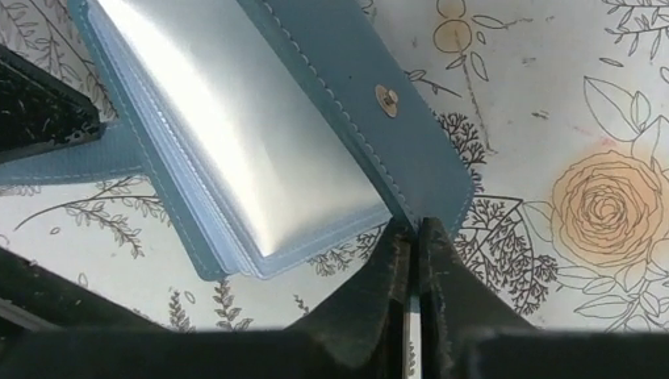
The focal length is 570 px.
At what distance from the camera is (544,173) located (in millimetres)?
182

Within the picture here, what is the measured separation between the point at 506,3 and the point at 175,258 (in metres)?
0.149

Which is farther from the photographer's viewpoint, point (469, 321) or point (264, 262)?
point (264, 262)

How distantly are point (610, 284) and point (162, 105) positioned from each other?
15.4 cm

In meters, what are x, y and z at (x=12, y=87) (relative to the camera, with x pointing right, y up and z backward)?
(-0.094, 0.030, -0.181)

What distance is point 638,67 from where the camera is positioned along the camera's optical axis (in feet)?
0.556

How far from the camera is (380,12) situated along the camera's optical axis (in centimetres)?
18.9

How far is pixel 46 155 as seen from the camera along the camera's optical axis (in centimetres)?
20.8

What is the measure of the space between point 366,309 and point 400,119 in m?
0.082

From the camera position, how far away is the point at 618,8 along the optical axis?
0.169 meters

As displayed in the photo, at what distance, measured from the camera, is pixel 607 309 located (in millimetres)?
183

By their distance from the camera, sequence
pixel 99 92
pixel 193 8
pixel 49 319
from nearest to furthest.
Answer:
pixel 193 8 → pixel 99 92 → pixel 49 319

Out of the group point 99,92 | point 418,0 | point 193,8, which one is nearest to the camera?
point 193,8

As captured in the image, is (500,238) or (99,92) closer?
(500,238)

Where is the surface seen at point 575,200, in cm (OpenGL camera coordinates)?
(8.0, -0.4, -18.1)

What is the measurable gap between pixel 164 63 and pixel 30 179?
81 millimetres

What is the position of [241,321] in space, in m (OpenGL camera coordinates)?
(-0.033, -0.048, -0.218)

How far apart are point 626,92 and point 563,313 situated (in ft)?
0.253

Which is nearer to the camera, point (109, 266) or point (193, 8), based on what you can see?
point (193, 8)

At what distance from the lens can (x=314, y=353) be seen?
3.7 cm

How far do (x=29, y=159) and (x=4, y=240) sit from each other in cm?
4.7

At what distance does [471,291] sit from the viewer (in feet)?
0.310

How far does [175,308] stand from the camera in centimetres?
22.4
